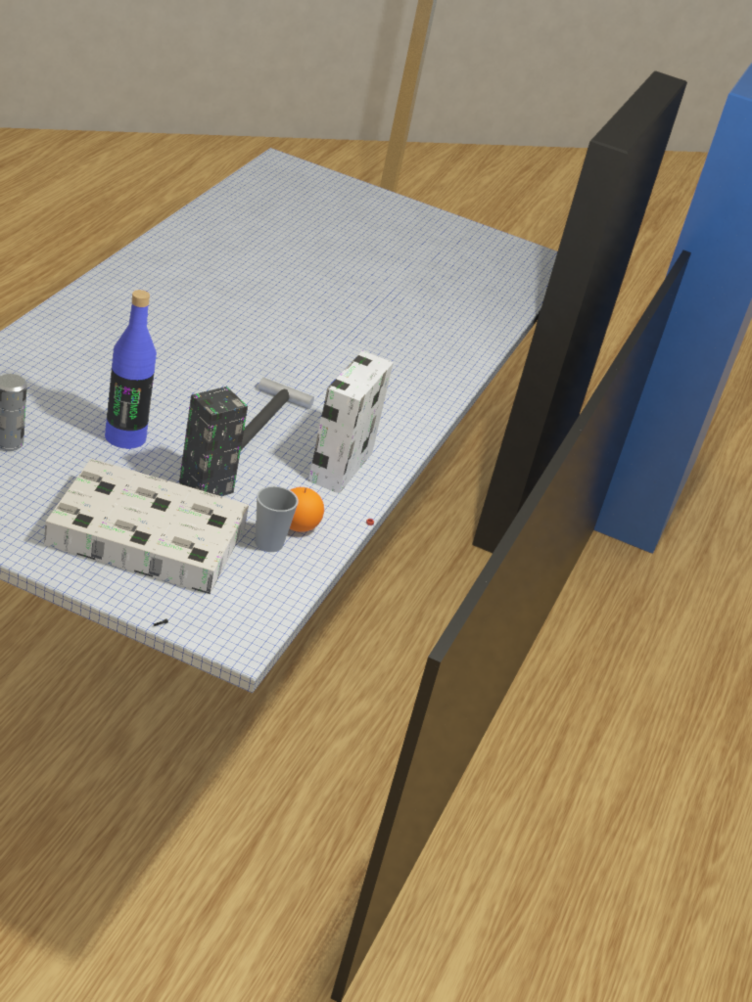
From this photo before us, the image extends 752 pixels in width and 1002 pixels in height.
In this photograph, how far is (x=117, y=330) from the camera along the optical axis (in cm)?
300.2

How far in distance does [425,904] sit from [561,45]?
386.8 centimetres

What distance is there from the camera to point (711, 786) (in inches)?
124.84

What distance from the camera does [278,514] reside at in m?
2.462

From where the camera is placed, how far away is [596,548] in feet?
12.425

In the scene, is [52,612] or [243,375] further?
[52,612]

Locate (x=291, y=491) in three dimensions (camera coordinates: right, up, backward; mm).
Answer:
(-144, 16, -2508)

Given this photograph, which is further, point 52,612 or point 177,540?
point 52,612

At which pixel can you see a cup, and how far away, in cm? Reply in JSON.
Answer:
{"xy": [273, 517], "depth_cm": 246.6}

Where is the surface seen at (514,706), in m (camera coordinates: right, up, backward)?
(0.306, -0.455, -3.253)

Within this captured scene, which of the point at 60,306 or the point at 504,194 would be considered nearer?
the point at 60,306

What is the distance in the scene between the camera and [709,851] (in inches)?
118.79

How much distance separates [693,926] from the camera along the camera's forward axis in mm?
2853

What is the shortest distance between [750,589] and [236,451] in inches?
67.85

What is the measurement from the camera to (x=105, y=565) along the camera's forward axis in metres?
2.415

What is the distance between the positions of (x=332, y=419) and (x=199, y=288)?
73.3cm

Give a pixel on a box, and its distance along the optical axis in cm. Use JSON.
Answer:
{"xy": [350, 421], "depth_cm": 260.4}

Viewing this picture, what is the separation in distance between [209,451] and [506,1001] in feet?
3.653

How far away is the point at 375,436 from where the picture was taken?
2.792 meters
